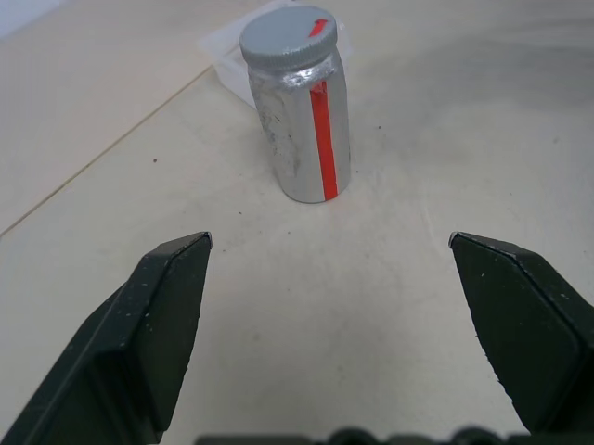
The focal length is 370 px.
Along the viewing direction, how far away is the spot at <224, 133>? Around 31.2 cm
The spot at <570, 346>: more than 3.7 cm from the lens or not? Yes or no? Yes
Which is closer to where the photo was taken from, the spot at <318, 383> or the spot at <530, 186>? The spot at <318, 383>
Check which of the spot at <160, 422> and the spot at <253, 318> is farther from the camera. The spot at <253, 318>
